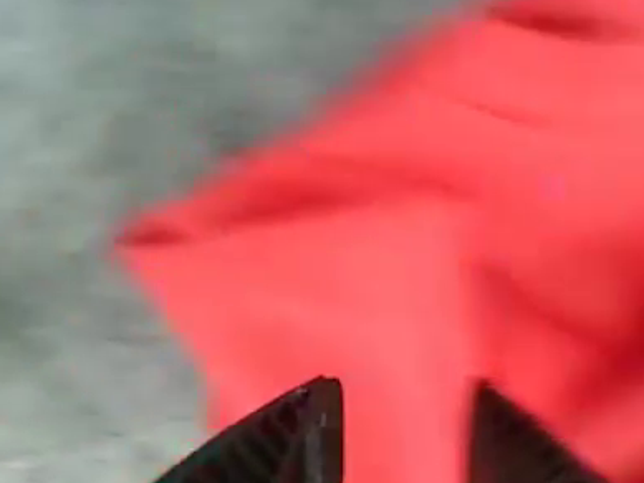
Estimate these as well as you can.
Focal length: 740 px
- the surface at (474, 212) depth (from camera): 16.8 cm
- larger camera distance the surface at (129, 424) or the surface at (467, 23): the surface at (129, 424)
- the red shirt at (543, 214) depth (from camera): 16.9 cm
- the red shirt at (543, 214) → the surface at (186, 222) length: 8.2 cm
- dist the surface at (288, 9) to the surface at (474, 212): 6.0 cm
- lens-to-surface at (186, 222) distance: 17.3 cm
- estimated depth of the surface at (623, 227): 16.7 cm
